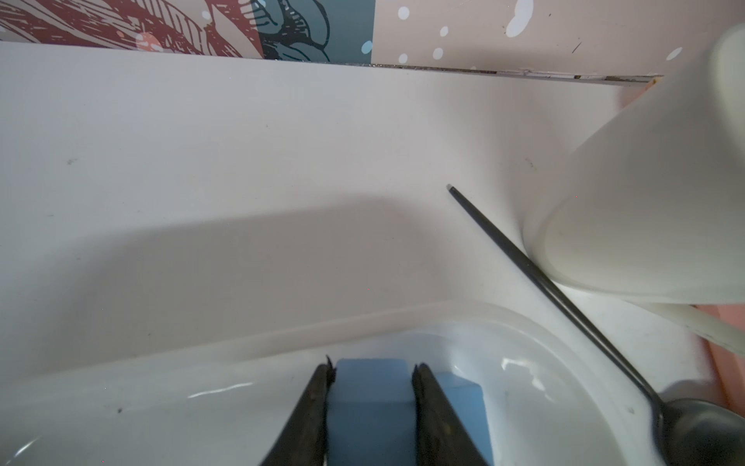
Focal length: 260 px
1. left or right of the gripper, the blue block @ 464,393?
Right.
